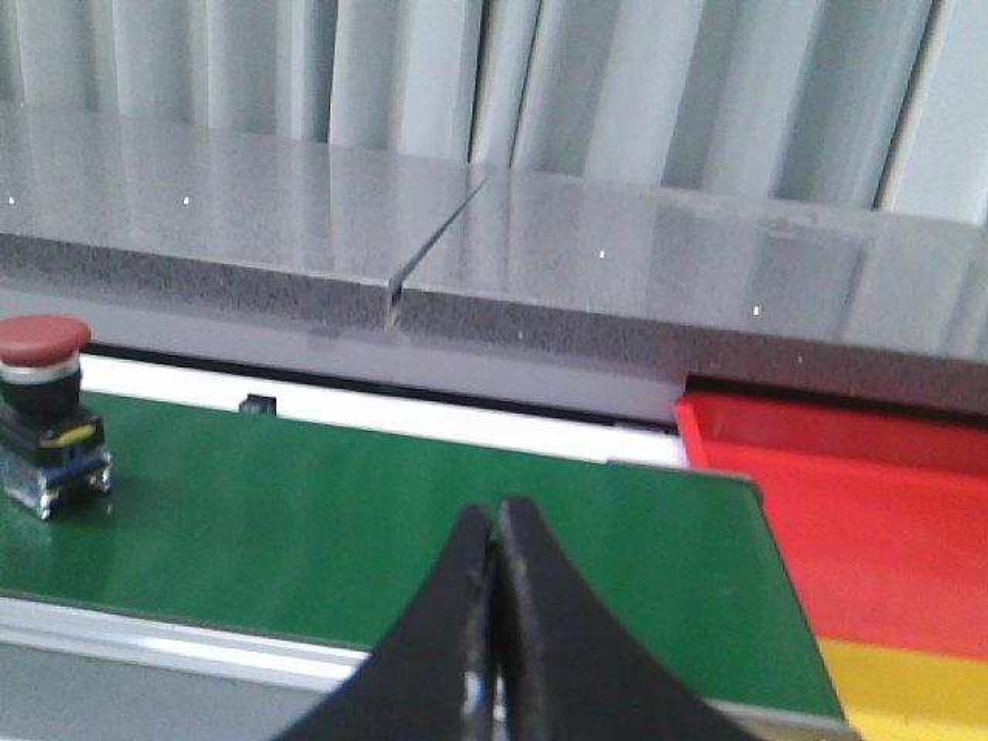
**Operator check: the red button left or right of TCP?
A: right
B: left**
B

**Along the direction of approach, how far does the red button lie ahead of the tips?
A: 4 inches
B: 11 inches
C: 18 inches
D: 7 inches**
D

